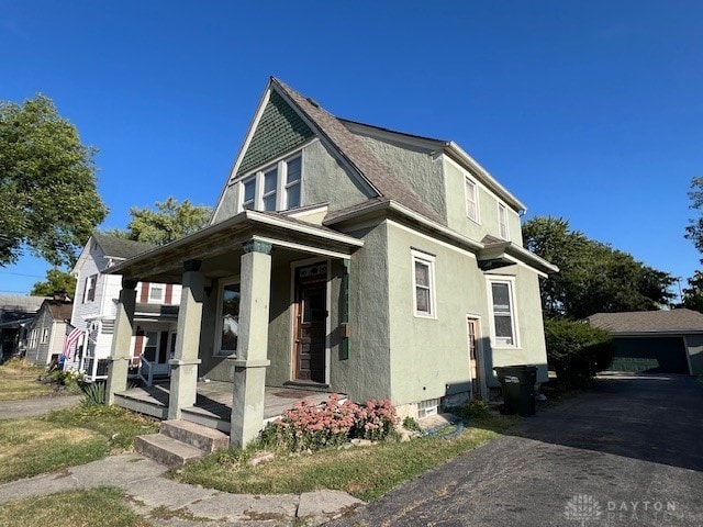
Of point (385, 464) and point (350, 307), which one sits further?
point (350, 307)

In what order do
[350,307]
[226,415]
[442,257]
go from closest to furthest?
[226,415], [350,307], [442,257]

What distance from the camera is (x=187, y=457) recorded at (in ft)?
17.6

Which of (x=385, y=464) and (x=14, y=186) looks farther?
(x=14, y=186)

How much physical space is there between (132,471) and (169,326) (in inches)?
653

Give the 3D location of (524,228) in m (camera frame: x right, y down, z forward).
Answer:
(16.55, -3.31, 37.34)

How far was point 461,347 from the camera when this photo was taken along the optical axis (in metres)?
9.17

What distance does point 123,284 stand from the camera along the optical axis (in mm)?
10289

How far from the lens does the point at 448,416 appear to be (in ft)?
26.2

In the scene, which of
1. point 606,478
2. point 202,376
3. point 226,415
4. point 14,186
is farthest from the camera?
point 14,186

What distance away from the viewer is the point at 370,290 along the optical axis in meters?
7.46

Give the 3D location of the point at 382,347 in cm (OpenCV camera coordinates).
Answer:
(56, 151, 703)

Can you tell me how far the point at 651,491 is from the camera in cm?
426

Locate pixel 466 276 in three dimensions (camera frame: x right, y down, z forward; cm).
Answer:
(291, 32, 990)

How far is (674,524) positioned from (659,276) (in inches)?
1728

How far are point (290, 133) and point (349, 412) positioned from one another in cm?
777

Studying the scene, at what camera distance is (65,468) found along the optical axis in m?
5.45

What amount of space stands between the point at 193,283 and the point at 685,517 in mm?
7493

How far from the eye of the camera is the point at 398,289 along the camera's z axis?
7.41 meters

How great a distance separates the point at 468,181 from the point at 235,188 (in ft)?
23.6

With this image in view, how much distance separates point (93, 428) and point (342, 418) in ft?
17.3

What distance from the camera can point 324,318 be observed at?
8.41 meters

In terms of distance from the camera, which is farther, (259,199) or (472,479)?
(259,199)
